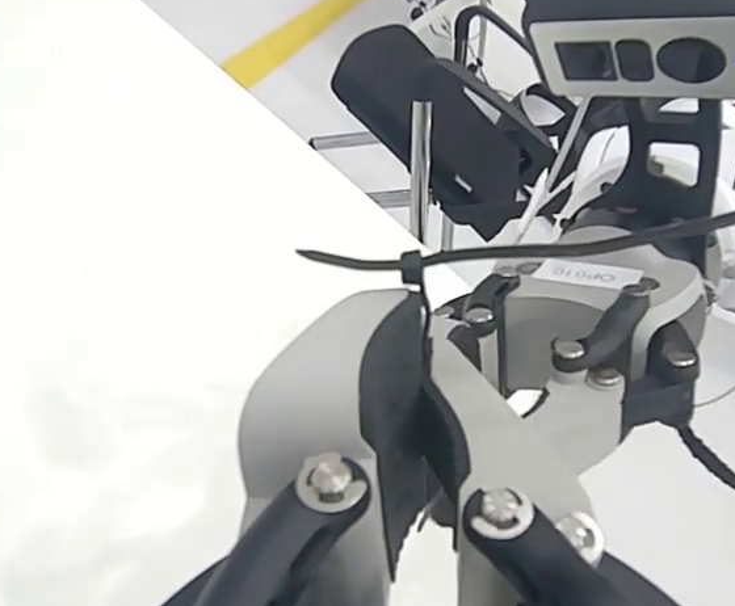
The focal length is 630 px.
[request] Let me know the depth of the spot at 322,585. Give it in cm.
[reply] Roughly 8.2 centimetres from the viewpoint.
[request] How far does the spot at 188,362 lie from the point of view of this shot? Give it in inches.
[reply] Around 15.6 inches.
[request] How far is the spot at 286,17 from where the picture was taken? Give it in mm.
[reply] The depth is 2378 millimetres.
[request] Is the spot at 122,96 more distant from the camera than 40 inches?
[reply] no
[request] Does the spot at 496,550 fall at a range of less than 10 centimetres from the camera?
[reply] yes
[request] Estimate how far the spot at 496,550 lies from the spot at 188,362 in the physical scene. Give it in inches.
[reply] Close to 13.4 inches.
